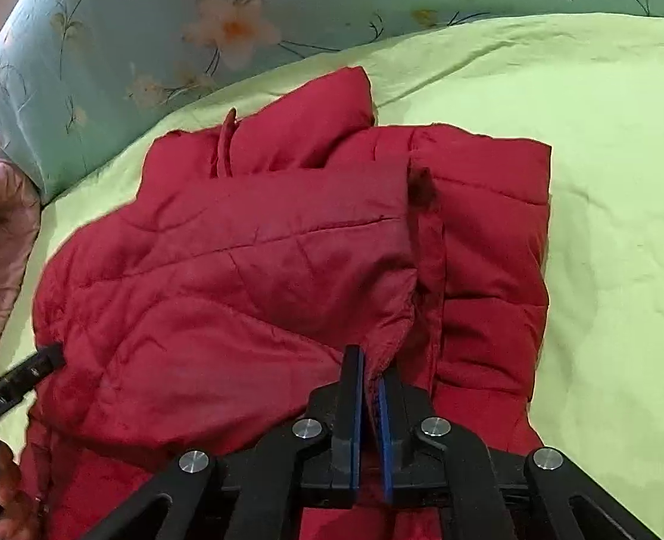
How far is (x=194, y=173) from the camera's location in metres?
0.319

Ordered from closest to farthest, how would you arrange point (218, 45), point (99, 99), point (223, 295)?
point (223, 295)
point (218, 45)
point (99, 99)

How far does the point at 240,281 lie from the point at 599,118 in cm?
26.5

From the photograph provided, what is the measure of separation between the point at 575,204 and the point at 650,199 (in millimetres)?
53

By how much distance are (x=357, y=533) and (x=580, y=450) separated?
0.102m

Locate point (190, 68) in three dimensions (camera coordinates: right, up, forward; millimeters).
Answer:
(-174, 236, 367)

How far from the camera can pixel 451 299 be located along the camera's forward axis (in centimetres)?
14.1

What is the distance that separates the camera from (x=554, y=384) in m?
0.143

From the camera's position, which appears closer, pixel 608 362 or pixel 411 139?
pixel 608 362

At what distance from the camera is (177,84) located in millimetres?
386

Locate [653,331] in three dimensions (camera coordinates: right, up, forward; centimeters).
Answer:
(15.6, -3.2, 12.6)

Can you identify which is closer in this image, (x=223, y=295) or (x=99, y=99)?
(x=223, y=295)

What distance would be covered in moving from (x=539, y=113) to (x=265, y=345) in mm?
253

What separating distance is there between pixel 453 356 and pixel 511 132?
0.621 ft

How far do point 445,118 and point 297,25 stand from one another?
18.8 centimetres

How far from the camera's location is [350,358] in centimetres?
10.4

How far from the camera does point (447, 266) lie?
143mm

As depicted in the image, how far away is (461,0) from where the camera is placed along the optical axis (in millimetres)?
268

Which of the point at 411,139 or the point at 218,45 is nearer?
the point at 411,139

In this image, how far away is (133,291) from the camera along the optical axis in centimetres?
18.0

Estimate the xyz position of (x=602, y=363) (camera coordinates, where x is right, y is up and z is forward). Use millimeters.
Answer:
(127, -46, 135)

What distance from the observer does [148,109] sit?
0.416 metres

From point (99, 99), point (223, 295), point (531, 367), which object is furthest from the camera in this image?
point (99, 99)
